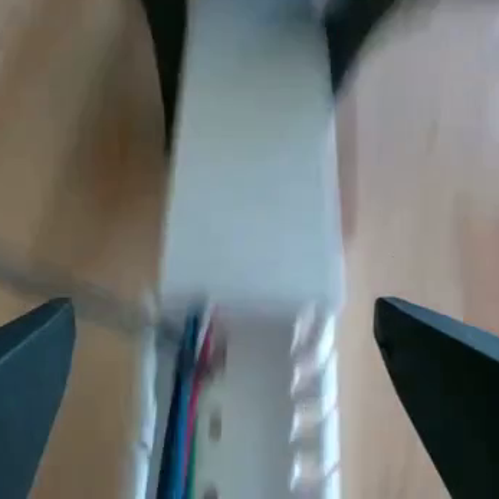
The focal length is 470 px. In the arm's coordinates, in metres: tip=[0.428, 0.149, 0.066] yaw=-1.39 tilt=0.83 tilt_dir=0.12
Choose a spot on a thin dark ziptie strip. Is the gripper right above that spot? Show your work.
Thin dark ziptie strip: pixel (98, 305)
Where the gripper would land: (203, 378)
Error right in the picture ~ -0.041 m
Error up in the picture ~ 0.027 m
Picture right, in the arm's axes = (cos(yaw), sin(yaw)) = (cos(-1.39), sin(-1.39)) = (0.180, -0.984)
Picture up, in the arm's axes = (-sin(yaw), cos(yaw)) = (0.984, 0.180)
Move = error right * picture right + error up * picture up = -0.041 * (0.180, -0.984) + 0.027 * (0.984, 0.180) = (0.019, 0.045) m
Goal = tip + move = (0.428, 0.149) + (0.019, 0.045) = (0.447, 0.194) m
Distance to move = sqrt(0.019**2 + 0.045**2) = 0.049 m
Lined up (within 0.02 m)? 0.049 >= 0.02, so no
